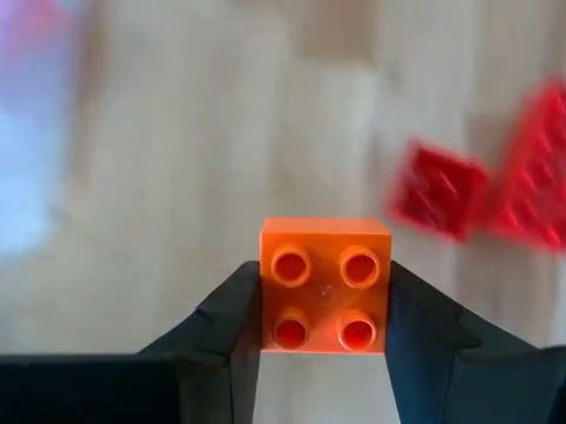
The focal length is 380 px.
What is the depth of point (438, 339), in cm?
6.7
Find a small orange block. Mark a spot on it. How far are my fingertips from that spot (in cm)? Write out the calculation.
Where the fingertips would meet: pixel (321, 282), depth ≈ 11.0 cm
Small orange block: pixel (326, 302), depth ≈ 9.2 cm
Ahead = object depth − fingertip depth = 9.2 − 11.0 = -1.8 cm
Right of the fingertips ≈ 0.0 cm
Down from the fingertips ≈ 0.2 cm
Straight-line distance = √(ahead² + right² + down²) = √((-1.8)² + 0.0² + 0.2²) = 1.8 cm
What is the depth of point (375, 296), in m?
0.09
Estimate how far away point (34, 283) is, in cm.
18.6
